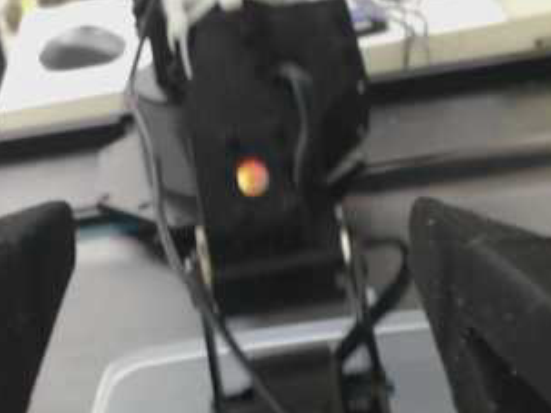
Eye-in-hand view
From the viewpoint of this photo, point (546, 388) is 10.7 centimetres away.
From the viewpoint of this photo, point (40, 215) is 13.9 centimetres away.
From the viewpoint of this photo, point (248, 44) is 52.2 centimetres away.
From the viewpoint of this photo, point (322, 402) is 42.5 centimetres away.
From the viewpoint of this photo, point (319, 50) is 53.5 centimetres away.
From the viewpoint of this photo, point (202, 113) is 52.4 centimetres away.
